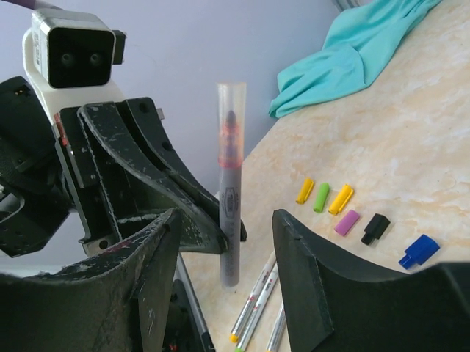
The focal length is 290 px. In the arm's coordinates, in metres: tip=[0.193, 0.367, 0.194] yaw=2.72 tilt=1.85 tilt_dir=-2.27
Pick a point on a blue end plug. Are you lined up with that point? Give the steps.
Blue end plug: at (424, 246)
Spot straight below the gripper: (227, 217)
Error right in the image ≈ 0.071 m
Error up in the image ≈ 0.062 m, after correcting for the viewing angle (in raw pixels, the point is below the landing spot)
Image right, in the arm's axes = (cos(yaw), sin(yaw)) = (cos(2.72), sin(2.72)) = (-0.912, 0.409)
Image up, in the arm's axes = (-sin(yaw), cos(yaw)) = (-0.409, -0.912)
Move = error right × image right + error up × image up = 0.071 × (-0.912, 0.409) + 0.062 × (-0.409, -0.912) = (-0.090, -0.028) m
Target = tip + move = (0.193, 0.367) + (-0.090, -0.028) = (0.103, 0.339) m
Length of the move = √((-0.090)² + (-0.028)²) = 0.094 m
Lined up (within 0.02 m)? 0.094 ≥ 0.02, so no
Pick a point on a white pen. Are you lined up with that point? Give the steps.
White pen: at (261, 280)
Spot straight below the gripper: (227, 217)
Error right in the image ≈ -0.102 m, after correcting for the viewing angle (in raw pixels, the point is right of the landing spot)
Error up in the image ≈ 0.136 m, after correcting for the viewing angle (in raw pixels, the point is below the landing spot)
Image right, in the arm's axes = (cos(yaw), sin(yaw)) = (cos(2.72), sin(2.72)) = (-0.912, 0.409)
Image up, in the arm's axes = (-sin(yaw), cos(yaw)) = (-0.409, -0.912)
Move = error right × image right + error up × image up = -0.102 × (-0.912, 0.409) + 0.136 × (-0.409, -0.912) = (0.037, -0.166) m
Target = tip + move = (0.193, 0.367) + (0.037, -0.166) = (0.230, 0.201) m
Length of the move = √(0.037² + (-0.166)²) = 0.170 m
Lined up (within 0.02 m)? 0.170 ≥ 0.02, so no
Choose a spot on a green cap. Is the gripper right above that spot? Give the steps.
Green cap: at (324, 191)
Spot straight below the gripper: (227, 217)
Error right in the image ≈ 0.021 m
Error up in the image ≈ 0.208 m
Image right, in the arm's axes = (cos(yaw), sin(yaw)) = (cos(2.72), sin(2.72)) = (-0.912, 0.409)
Image up, in the arm's axes = (-sin(yaw), cos(yaw)) = (-0.409, -0.912)
Move = error right × image right + error up × image up = 0.021 × (-0.912, 0.409) + 0.208 × (-0.409, -0.912) = (-0.104, -0.181) m
Target = tip + move = (0.193, 0.367) + (-0.104, -0.181) = (0.089, 0.186) m
Length of the move = √((-0.104)² + (-0.181)²) = 0.209 m
Lined up (within 0.02 m)? 0.209 ≥ 0.02, so no
